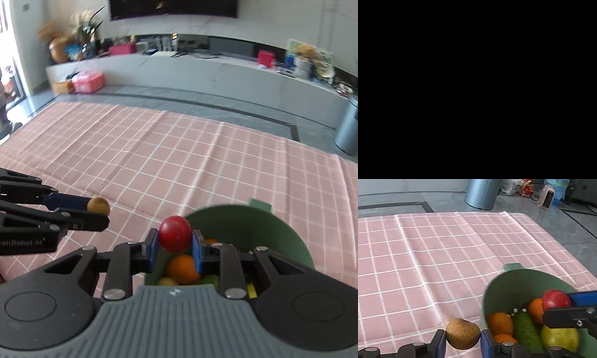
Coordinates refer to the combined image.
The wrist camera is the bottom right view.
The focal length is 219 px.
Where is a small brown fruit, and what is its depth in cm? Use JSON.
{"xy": [462, 333], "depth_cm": 15.7}
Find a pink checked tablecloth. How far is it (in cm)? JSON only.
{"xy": [362, 278], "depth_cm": 34.4}
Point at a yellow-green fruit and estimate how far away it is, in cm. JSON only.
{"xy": [560, 338], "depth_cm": 27.5}
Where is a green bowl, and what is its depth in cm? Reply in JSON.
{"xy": [511, 284], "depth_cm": 32.4}
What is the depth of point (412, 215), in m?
0.526
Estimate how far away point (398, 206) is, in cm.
140.4
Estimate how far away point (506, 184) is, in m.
1.983
